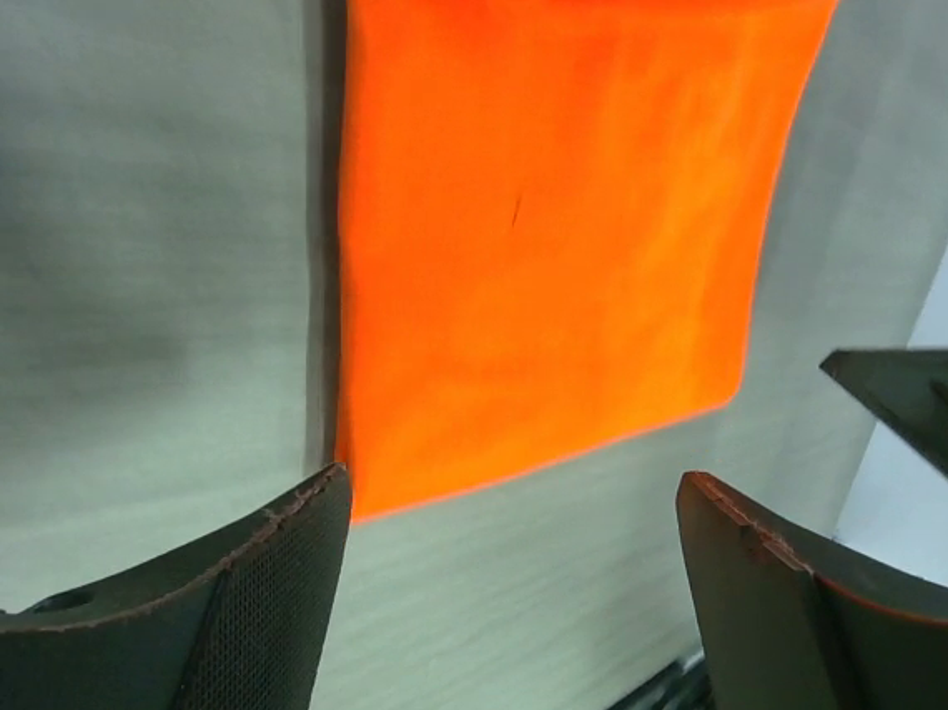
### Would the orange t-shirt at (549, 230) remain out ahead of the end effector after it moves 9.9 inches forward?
no

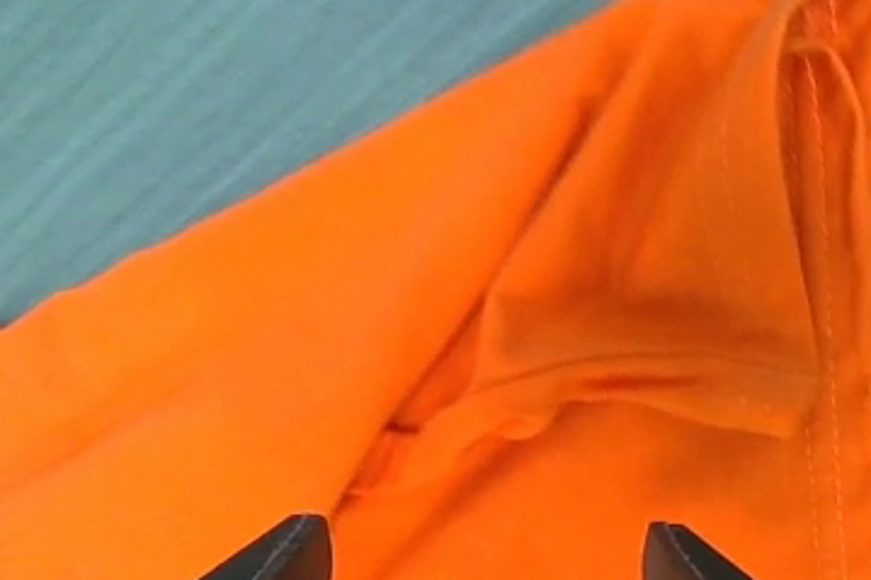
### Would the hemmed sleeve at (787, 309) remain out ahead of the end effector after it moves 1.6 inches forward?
yes

